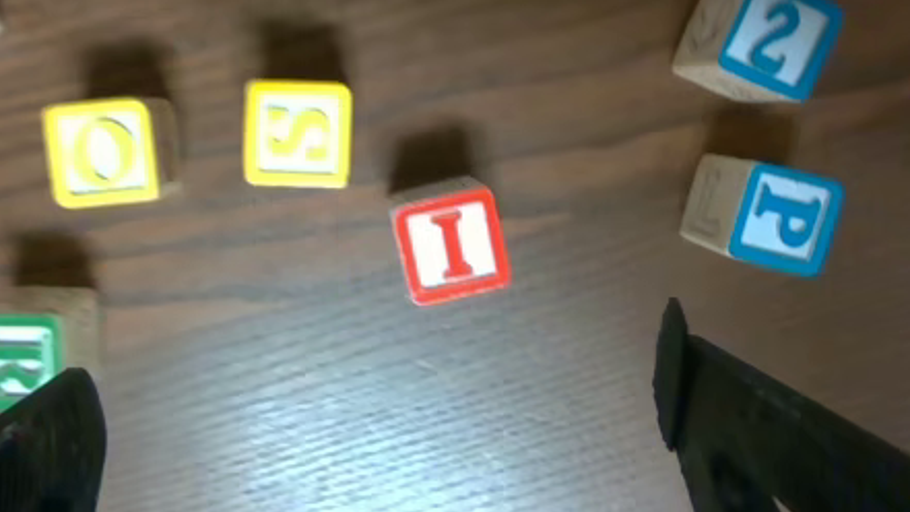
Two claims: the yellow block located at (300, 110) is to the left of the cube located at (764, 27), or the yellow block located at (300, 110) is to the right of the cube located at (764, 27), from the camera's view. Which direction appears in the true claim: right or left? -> left
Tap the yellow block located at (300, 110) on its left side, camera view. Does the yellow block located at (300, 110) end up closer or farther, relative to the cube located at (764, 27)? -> closer
